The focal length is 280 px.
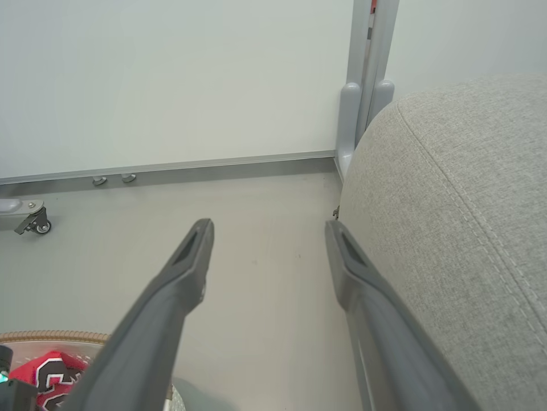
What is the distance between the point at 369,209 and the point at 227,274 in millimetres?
326

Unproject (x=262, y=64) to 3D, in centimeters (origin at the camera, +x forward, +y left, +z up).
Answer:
(51.9, 1.9, 26.4)

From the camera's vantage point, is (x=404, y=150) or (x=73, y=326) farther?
(x=73, y=326)

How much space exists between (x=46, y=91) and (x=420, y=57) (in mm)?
731

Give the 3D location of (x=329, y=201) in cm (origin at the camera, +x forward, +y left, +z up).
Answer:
(63.4, -12.6, 1.0)

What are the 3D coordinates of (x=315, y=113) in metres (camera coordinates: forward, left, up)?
(0.590, -0.088, 0.192)

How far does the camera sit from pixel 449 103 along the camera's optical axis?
252mm

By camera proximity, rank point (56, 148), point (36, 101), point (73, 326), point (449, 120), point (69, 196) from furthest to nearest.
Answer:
point (69, 196)
point (56, 148)
point (36, 101)
point (73, 326)
point (449, 120)

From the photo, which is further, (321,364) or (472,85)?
(321,364)

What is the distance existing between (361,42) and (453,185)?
417 millimetres

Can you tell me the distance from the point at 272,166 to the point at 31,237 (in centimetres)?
61.2

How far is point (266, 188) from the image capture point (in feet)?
2.231

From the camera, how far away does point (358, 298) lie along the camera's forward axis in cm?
8.2

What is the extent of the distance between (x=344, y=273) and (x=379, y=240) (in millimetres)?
169

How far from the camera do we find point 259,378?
0.391 m

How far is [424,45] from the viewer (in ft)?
1.646

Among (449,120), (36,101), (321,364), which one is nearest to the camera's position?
(449,120)

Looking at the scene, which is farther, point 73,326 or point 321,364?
point 73,326

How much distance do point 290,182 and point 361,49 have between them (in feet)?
1.030

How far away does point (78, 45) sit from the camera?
0.476m

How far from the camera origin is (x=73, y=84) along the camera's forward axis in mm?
521

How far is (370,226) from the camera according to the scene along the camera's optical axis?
265mm

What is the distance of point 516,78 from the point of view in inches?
10.26
